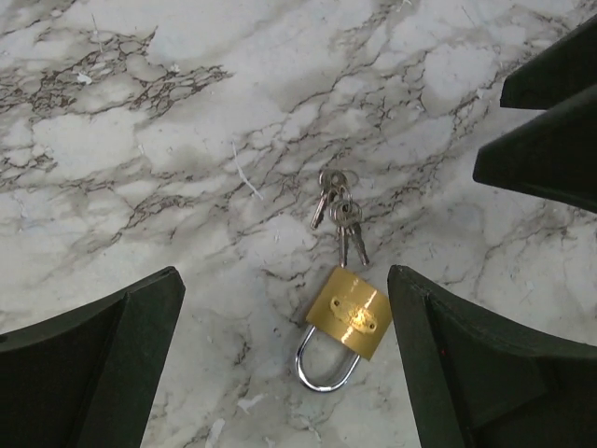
Comparing the spot at pixel (243, 371) and the spot at pixel (300, 98), the smaller distance from the camera belongs to the spot at pixel (243, 371).
The real-world distance between the spot at pixel (171, 405) and the spot at pixel (15, 175) is approximately 16 cm.
Out of the spot at pixel (171, 405) and the spot at pixel (141, 307), the one further from the camera is the spot at pixel (171, 405).
The spot at pixel (262, 77) has a depth from the camera of 25 cm.
The distance from the camera to the spot at pixel (256, 107) comes out to 24 cm.
